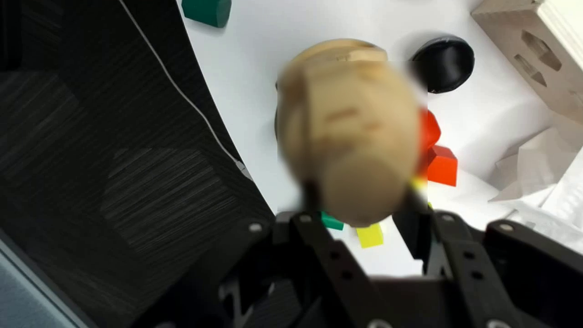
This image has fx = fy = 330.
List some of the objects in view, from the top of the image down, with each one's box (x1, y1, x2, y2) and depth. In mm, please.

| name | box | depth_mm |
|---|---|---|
| black round object | [412, 36, 475, 93] | 334 |
| red block | [420, 108, 441, 152] | 367 |
| white crumpled paper | [490, 116, 583, 254] | 307 |
| red block | [427, 145, 458, 186] | 376 |
| yellow block | [356, 223, 383, 248] | 444 |

